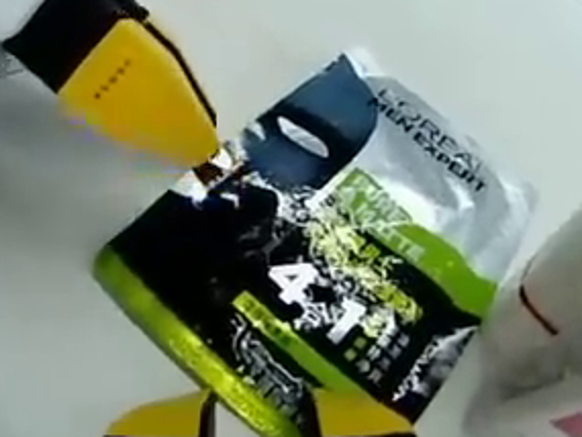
Q1. what depth is the spot at pixel <9, 37> at
[A] 8 centimetres [B] 12 centimetres
A1. A

Q2. Identify whichever of the spot at pixel <407, 268> and the spot at pixel <109, 401> lies farther from the camera.
[A] the spot at pixel <407, 268> [B] the spot at pixel <109, 401>
A2. A

Q3. I want to know how far the spot at pixel <311, 286> is from the camera.
[A] 8 centimetres [B] 14 centimetres
A3. B

Q4. Between the spot at pixel <9, 37> and the spot at pixel <27, 352>, what's the distance?
[A] 6 centimetres [B] 17 centimetres [C] 10 centimetres
A4. C

